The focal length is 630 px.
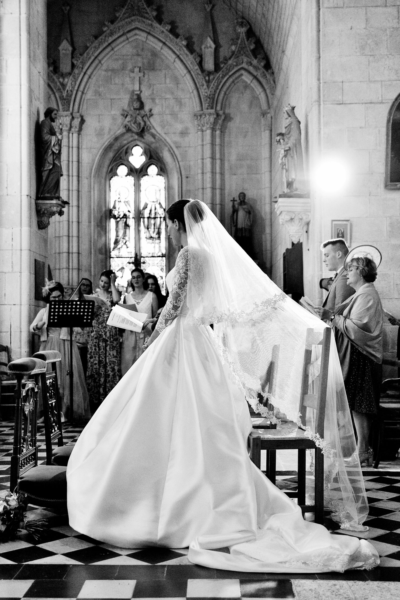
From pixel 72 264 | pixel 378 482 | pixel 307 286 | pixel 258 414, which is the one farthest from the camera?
pixel 72 264

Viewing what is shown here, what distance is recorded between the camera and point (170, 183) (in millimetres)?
14477

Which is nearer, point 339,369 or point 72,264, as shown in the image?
point 339,369

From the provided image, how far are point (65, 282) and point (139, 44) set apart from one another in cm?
557

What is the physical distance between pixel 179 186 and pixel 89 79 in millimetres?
3080

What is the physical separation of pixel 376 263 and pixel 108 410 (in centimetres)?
286

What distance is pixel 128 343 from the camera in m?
7.79

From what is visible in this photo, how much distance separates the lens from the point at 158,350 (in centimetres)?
351

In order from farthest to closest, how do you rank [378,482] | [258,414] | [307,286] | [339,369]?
[307,286] > [258,414] > [378,482] > [339,369]

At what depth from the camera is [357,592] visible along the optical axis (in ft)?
8.34

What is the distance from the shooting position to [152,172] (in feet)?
48.1

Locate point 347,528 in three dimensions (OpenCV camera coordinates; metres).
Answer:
(0.79, 1.22, 3.38)

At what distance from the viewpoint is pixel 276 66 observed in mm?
12852

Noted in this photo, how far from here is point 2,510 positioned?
3.33m

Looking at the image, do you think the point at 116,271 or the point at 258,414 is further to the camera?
the point at 116,271

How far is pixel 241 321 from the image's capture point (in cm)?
353

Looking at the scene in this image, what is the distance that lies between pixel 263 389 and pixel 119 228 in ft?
37.1

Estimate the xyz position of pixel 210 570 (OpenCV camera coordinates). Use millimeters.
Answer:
(47, 1192, 2789)

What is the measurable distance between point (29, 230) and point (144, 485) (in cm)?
599

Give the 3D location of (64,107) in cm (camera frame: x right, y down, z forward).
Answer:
(-298, -421, 1384)

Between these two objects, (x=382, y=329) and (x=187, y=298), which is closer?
(x=187, y=298)

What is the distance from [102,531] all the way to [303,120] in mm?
7431

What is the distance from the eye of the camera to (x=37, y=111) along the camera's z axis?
9039mm
